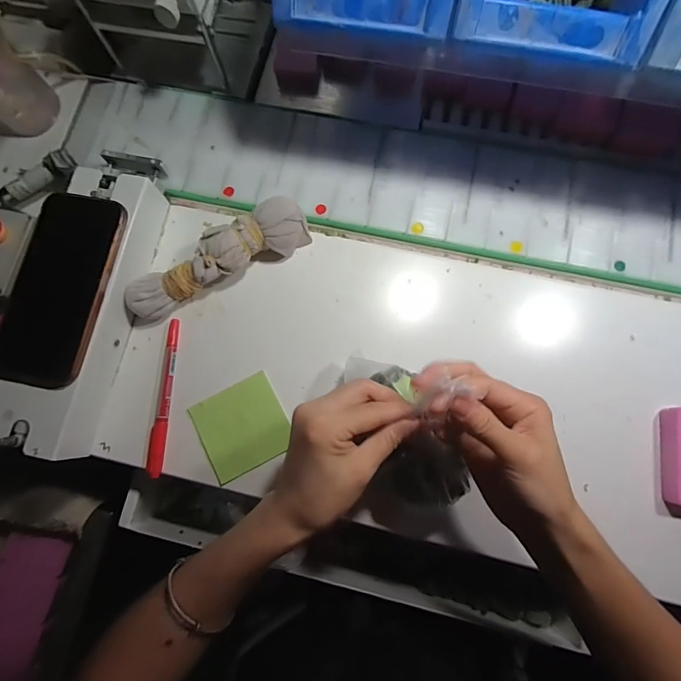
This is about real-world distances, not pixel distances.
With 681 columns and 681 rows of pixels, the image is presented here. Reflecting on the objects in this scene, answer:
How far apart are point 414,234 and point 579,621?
0.33m

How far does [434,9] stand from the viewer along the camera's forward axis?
260mm

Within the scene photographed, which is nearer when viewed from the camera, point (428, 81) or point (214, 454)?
point (214, 454)

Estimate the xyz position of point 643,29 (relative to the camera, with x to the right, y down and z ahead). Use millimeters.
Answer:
(189, -194, 245)

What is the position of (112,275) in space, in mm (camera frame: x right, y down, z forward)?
(-199, -57, 343)

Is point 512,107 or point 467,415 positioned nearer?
point 467,415

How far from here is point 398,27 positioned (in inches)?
10.66

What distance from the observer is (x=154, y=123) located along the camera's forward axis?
16.52 inches

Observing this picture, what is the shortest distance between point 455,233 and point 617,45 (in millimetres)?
168

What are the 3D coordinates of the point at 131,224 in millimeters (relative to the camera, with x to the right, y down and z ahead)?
(-189, -105, 355)

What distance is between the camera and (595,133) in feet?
1.28

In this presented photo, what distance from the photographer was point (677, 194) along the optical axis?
37.5 cm

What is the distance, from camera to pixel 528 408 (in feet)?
0.82

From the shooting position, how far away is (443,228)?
1.249ft

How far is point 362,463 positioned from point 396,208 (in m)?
0.25

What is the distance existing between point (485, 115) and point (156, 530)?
0.55 m

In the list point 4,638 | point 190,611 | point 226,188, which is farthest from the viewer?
point 4,638

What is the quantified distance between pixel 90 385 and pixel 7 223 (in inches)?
6.64

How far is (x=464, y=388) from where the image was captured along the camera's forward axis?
233mm

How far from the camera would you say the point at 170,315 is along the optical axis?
0.38m

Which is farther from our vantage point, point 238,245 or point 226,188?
point 226,188

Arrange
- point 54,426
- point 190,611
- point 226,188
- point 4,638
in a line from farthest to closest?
point 4,638 → point 226,188 → point 54,426 → point 190,611

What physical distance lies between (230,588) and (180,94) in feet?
1.54
